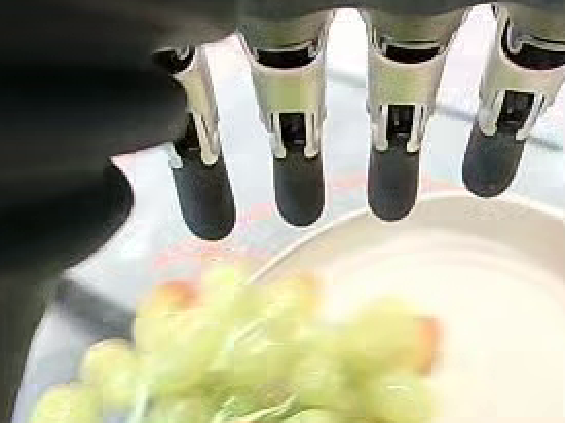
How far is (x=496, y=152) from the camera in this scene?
162mm

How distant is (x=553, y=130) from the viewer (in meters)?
0.79

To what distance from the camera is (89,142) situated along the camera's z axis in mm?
60

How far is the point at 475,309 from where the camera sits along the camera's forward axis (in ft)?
0.78

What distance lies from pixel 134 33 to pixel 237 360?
0.424ft

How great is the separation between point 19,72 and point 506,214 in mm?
225

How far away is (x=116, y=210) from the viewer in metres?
0.07

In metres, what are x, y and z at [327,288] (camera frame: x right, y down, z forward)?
(0.019, 0.032, 0.270)

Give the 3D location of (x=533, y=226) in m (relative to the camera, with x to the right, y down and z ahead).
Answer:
(0.094, 0.005, 0.243)

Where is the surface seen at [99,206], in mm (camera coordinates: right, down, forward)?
(-17, 0, 65)

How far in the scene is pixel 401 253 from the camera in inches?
10.71

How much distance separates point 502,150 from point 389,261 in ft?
0.38

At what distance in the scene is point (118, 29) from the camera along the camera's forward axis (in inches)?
2.31

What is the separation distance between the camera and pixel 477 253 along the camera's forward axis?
252 millimetres

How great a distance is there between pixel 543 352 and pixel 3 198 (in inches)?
8.01

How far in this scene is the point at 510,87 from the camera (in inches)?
5.77
